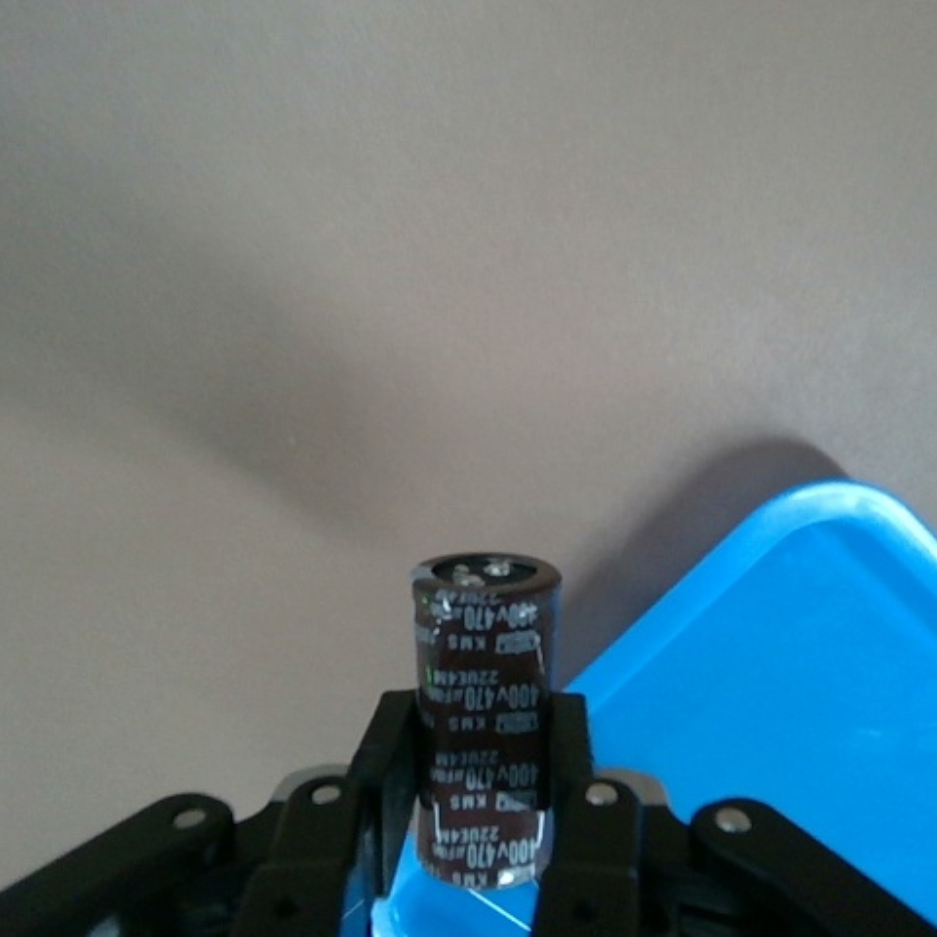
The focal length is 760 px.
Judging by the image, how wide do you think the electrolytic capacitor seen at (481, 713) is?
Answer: about 2.4 cm
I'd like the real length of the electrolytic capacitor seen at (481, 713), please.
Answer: about 6.5 cm
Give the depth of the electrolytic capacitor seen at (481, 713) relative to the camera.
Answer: about 14.0 cm
